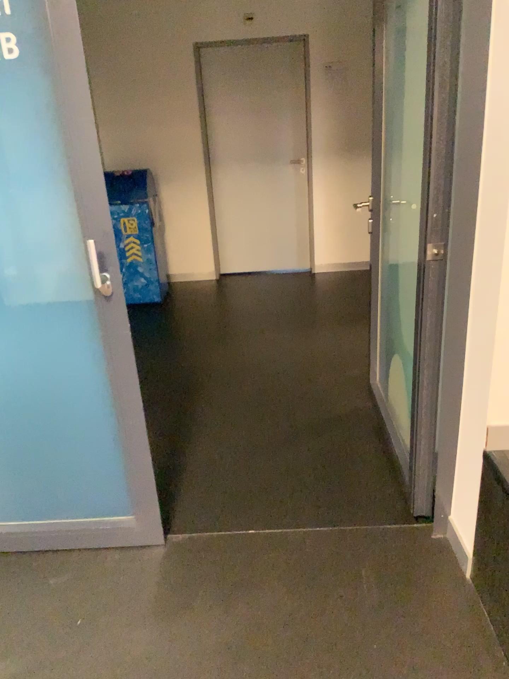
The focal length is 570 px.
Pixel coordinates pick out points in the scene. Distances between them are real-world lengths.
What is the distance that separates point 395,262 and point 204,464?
1.27m

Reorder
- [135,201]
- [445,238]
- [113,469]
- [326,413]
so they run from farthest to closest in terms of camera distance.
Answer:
[135,201]
[326,413]
[113,469]
[445,238]

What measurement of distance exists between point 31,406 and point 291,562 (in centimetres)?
102

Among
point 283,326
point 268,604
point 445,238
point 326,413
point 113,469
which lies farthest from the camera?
point 283,326

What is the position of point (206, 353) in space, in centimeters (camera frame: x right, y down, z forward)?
(-31, 14, 377)

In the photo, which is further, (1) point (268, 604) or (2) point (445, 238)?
(1) point (268, 604)

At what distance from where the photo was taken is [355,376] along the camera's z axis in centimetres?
330

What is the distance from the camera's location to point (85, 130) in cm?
150

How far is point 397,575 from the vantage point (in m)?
1.84

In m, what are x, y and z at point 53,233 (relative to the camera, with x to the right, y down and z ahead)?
(-0.59, -0.29, 1.66)

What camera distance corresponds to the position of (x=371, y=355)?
2.91 metres

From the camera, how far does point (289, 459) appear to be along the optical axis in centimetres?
256

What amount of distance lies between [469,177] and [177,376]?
2295 mm

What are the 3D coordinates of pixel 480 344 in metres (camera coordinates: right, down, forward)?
(0.67, 0.04, 1.67)

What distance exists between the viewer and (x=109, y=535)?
2.02 metres

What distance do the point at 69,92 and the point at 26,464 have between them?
1.25 meters

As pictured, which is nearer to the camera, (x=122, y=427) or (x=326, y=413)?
(x=122, y=427)

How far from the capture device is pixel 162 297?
489cm

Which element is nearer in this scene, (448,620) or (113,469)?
(448,620)

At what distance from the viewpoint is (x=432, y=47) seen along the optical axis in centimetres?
153

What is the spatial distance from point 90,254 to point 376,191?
139cm

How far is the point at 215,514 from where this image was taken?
86.3 inches

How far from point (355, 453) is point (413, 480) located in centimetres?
50
